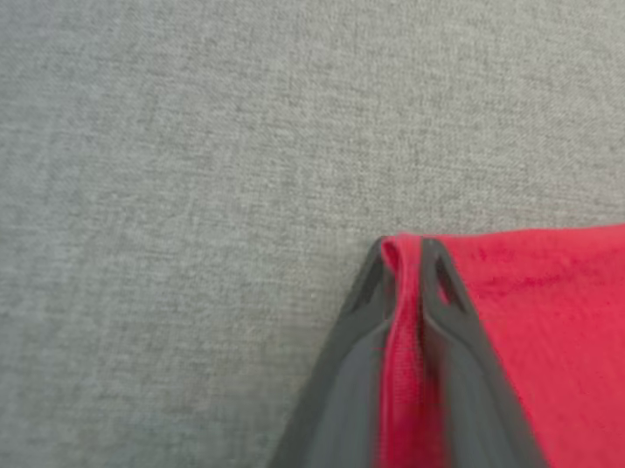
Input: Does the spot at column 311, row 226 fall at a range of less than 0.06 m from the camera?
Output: no
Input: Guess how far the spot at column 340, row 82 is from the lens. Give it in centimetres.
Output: Its depth is about 11.8 cm.
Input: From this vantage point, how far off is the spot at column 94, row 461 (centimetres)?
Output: About 8.9 cm.
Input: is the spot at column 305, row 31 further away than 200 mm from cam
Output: no
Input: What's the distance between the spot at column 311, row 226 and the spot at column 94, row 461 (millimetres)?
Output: roughly 63 mm
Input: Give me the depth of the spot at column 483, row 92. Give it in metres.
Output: The camera is 0.117 m from the spot at column 483, row 92.
